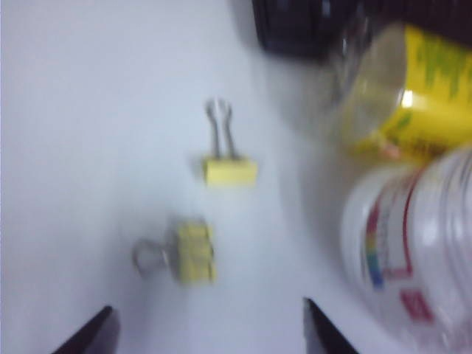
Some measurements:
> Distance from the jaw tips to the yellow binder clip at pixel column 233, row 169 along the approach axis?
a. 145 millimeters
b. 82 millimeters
b
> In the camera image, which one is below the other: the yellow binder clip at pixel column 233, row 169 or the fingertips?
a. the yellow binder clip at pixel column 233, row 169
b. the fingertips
b
